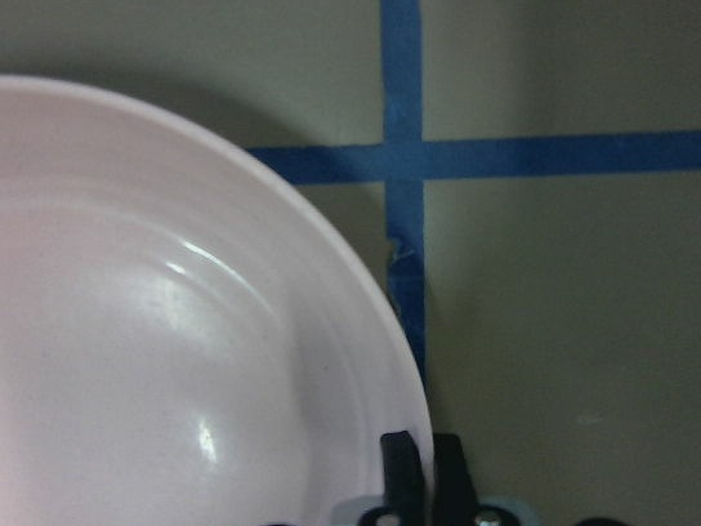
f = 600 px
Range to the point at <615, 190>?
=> 16.7 centimeters from the camera.
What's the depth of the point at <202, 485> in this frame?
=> That's 19.1 centimeters.
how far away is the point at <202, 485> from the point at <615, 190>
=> Looks like 15.4 centimeters.
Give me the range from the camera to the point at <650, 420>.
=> The point at <650, 420> sits about 18.1 centimeters away.
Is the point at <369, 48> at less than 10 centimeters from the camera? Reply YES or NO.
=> NO
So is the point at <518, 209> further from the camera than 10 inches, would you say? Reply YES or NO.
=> NO
